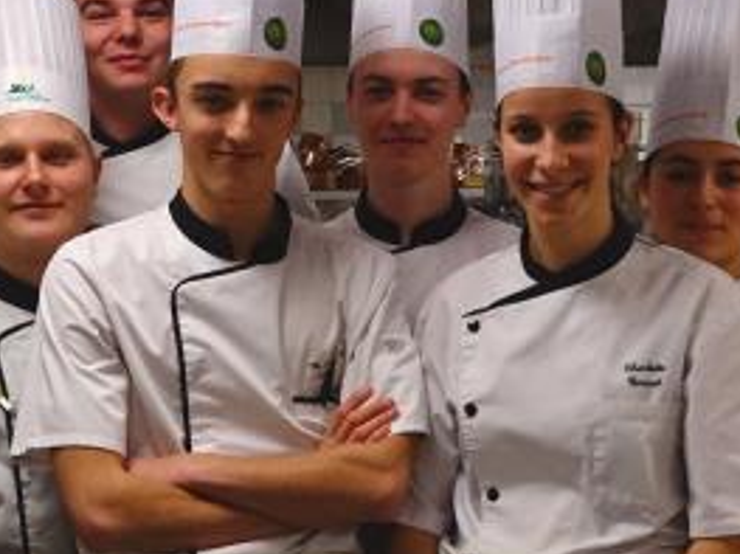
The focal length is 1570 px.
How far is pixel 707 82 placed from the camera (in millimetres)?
2243

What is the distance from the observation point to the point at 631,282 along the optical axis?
2024 mm

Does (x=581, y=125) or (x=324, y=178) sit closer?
(x=581, y=125)

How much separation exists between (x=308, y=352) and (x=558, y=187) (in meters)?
0.38

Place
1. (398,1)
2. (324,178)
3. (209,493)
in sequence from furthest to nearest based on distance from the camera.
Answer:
1. (324,178)
2. (398,1)
3. (209,493)

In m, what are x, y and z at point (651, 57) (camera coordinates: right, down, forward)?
(0.69, -0.53, 3.93)

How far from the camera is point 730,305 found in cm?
201

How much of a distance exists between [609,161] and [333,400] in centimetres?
47

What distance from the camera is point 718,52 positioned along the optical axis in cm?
225

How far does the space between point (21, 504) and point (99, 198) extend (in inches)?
22.9

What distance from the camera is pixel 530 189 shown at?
200 centimetres

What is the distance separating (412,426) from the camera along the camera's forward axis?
6.47 feet

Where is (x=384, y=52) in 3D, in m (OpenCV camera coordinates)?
(0.02, -0.33, 2.37)

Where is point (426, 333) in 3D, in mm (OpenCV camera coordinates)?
(76, 77, 2142)

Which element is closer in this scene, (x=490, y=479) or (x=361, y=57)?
(x=490, y=479)

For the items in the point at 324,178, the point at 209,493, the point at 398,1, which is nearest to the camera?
the point at 209,493

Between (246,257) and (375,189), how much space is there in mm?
414

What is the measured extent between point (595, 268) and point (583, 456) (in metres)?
0.25

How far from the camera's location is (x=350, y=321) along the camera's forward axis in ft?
6.75

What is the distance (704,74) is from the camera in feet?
7.36

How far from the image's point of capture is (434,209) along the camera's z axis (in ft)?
7.93

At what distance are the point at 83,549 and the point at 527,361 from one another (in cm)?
62
